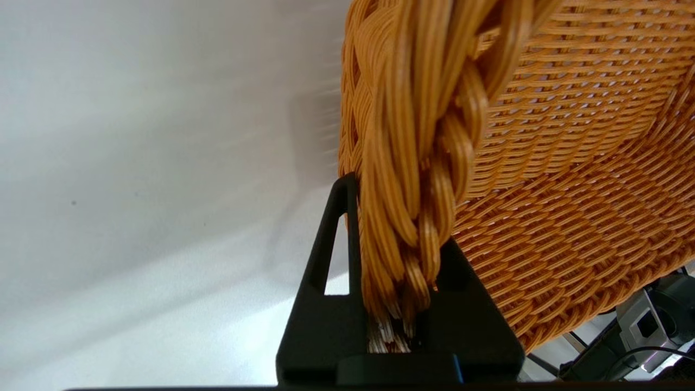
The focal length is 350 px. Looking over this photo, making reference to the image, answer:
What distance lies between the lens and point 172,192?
150 mm

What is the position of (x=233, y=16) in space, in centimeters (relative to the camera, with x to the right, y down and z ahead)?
(-4.2, -6.5, 12.3)

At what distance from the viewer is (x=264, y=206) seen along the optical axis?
0.180 meters

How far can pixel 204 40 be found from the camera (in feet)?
0.403

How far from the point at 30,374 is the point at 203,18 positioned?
18.7 centimetres

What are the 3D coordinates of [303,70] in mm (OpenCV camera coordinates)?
(-21, -55, 149)

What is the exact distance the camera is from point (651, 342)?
1.633ft

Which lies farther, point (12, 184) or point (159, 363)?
point (159, 363)

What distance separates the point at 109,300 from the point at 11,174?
0.075 m

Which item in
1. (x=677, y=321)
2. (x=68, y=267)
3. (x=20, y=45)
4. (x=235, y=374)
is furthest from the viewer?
(x=677, y=321)

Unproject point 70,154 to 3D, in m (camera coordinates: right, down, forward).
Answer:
(-0.100, -0.016, 0.122)

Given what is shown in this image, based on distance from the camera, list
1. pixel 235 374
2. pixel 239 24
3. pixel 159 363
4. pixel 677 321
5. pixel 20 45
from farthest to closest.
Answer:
pixel 677 321 → pixel 235 374 → pixel 159 363 → pixel 239 24 → pixel 20 45

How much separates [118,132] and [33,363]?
0.127 m

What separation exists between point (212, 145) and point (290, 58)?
49 millimetres

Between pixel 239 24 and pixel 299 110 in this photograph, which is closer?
pixel 239 24

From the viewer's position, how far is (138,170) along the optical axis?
138 mm

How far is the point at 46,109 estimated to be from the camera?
0.112 metres

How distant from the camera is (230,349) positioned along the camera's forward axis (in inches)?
9.37

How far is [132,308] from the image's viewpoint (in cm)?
17.5

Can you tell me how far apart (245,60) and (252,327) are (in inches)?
6.90

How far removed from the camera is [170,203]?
6.02 inches

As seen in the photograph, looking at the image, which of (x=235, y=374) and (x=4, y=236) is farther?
(x=235, y=374)

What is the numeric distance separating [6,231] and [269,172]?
0.099 m
